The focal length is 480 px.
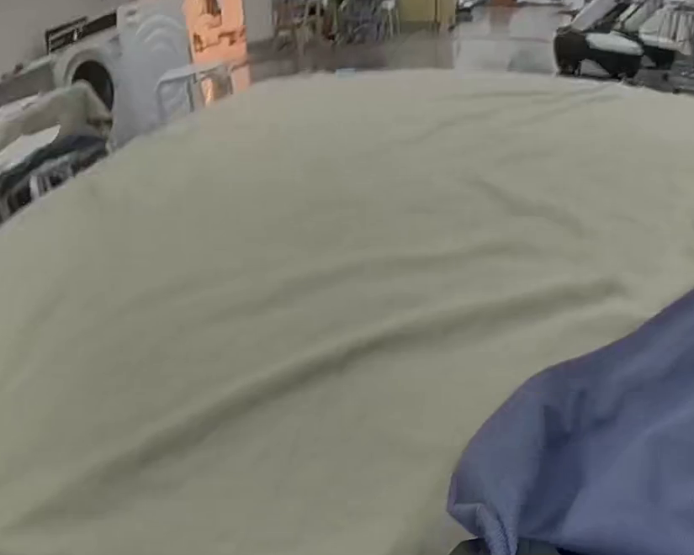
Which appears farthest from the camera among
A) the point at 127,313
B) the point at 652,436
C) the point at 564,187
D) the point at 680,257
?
the point at 564,187

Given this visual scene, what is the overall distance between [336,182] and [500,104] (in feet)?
1.214

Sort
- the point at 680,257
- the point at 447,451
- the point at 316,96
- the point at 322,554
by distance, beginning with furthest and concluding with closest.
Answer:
the point at 316,96, the point at 680,257, the point at 447,451, the point at 322,554

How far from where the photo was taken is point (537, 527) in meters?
0.122

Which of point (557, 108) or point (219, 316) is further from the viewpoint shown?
point (557, 108)

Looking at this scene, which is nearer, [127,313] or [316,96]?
[127,313]

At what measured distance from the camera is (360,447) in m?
0.200

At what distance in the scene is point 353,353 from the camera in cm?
25.2

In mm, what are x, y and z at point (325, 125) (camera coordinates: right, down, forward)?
(-40, -215, 676)

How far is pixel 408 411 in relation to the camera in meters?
0.212

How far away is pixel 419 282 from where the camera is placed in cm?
29.7

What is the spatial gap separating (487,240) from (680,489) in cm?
23.5

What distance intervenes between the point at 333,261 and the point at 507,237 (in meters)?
0.125

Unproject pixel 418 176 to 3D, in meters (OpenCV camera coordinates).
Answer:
(0.065, -0.098, 0.454)

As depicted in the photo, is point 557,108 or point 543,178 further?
point 557,108

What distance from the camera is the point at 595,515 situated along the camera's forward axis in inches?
4.69

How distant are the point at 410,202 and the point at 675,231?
22.1 cm

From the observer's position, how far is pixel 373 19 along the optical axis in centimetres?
609.8

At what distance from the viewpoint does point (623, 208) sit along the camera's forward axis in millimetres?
352

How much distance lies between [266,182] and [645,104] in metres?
0.663

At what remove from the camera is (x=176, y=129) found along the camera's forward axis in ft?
2.885

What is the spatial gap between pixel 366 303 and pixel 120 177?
21.08 inches

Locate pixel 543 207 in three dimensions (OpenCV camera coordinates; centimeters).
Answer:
(15.7, -6.1, 36.8)
